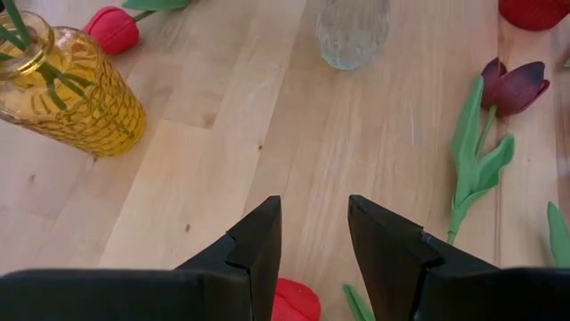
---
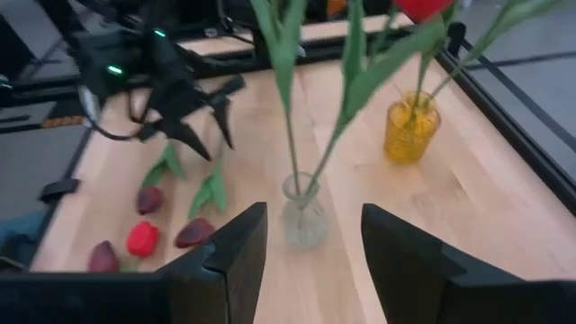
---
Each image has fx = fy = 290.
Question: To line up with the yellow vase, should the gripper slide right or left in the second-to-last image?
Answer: left

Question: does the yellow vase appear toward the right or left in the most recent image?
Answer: right

